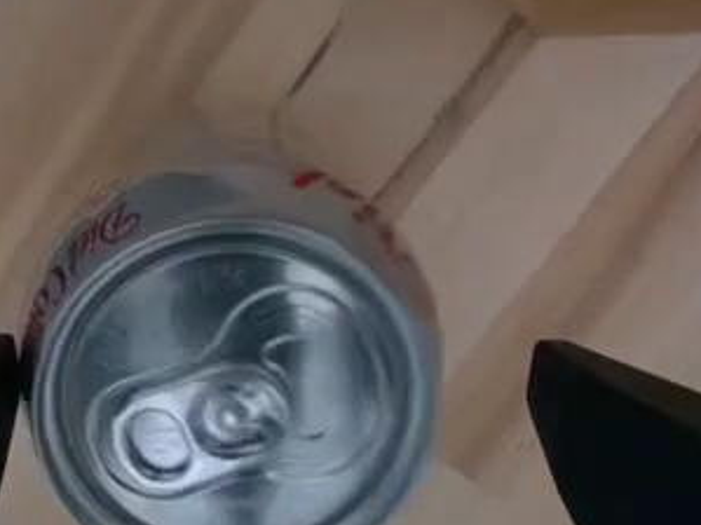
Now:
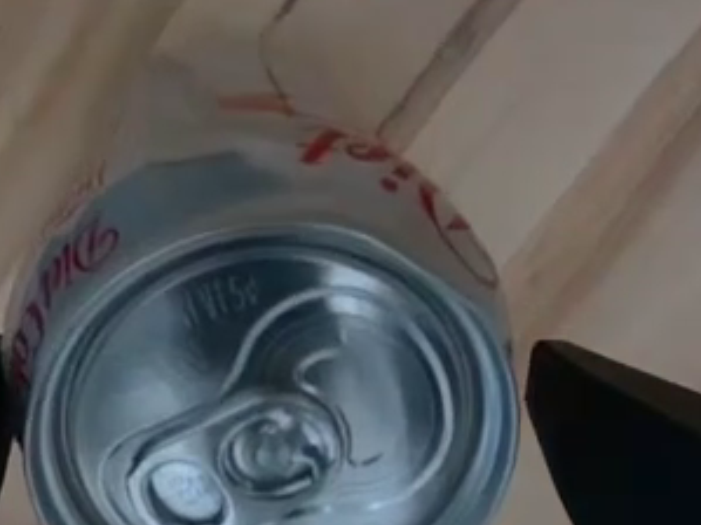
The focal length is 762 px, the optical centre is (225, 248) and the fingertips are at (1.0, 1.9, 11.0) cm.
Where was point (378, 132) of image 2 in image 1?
[376, 196]
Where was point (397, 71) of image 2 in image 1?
[394, 144]
